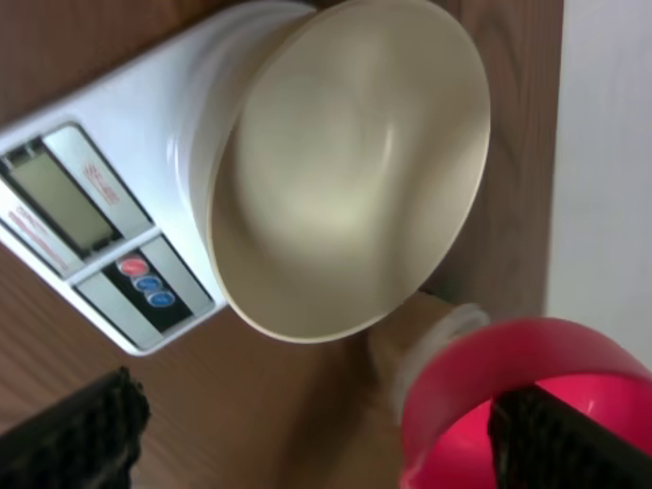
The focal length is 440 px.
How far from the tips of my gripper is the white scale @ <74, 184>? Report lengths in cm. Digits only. 17.5
